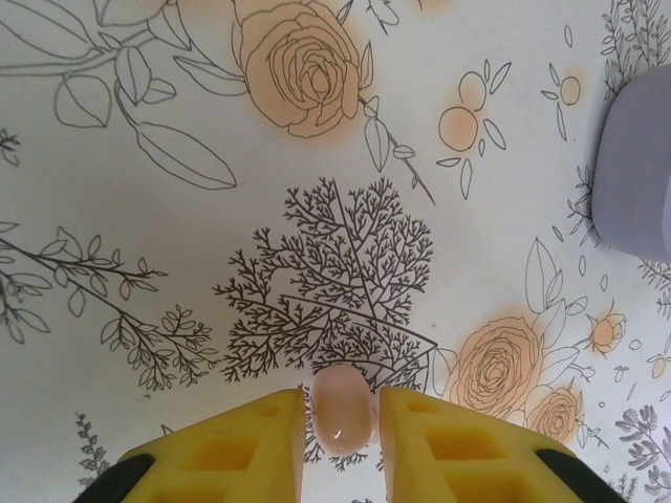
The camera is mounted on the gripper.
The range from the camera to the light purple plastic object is 117 mm.
